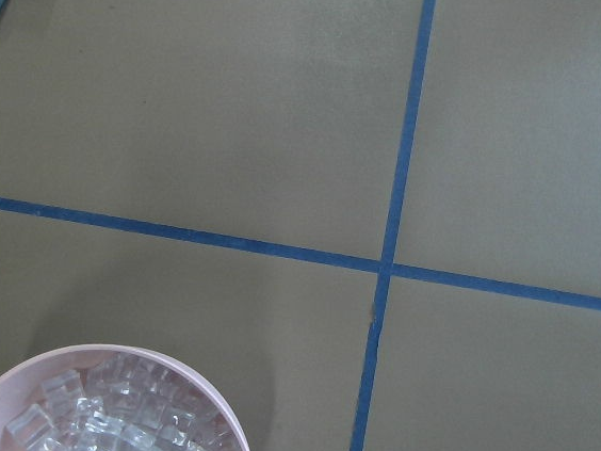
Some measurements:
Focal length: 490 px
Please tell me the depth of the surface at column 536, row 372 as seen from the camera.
39.3 centimetres.
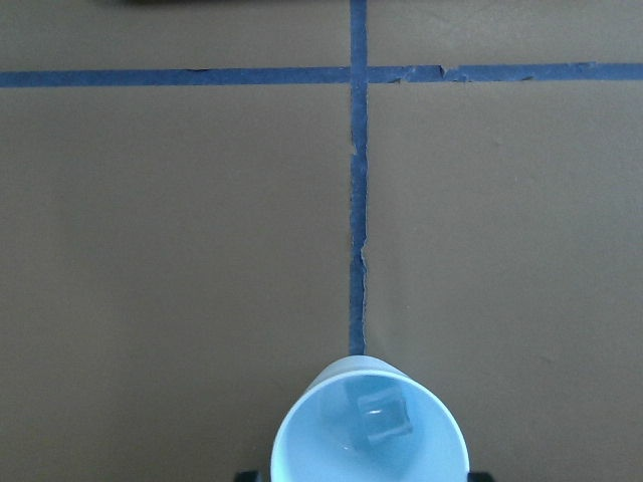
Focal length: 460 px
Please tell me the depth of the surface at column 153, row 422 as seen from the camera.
26.8 centimetres.
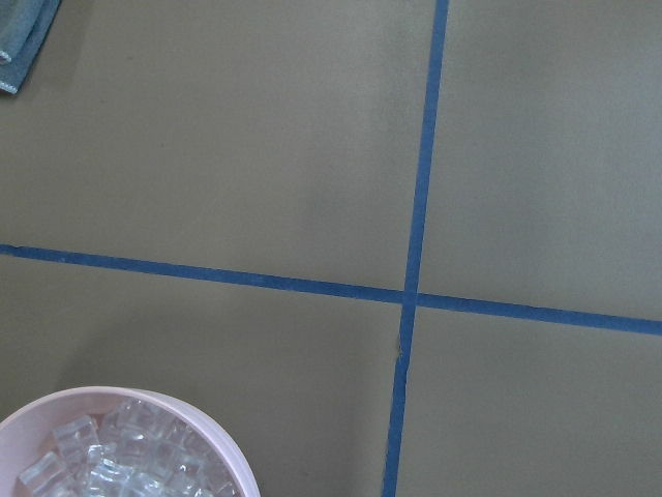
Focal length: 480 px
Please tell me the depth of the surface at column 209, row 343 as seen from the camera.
38.0 centimetres.
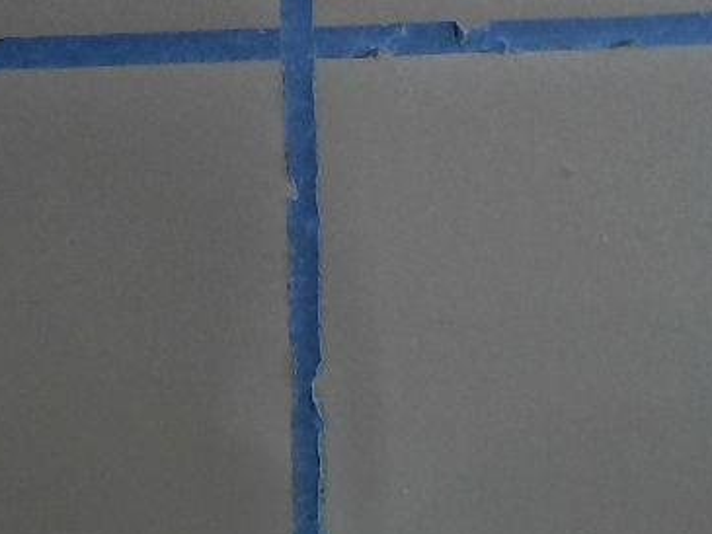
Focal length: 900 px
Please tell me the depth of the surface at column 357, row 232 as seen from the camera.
27.3 centimetres.
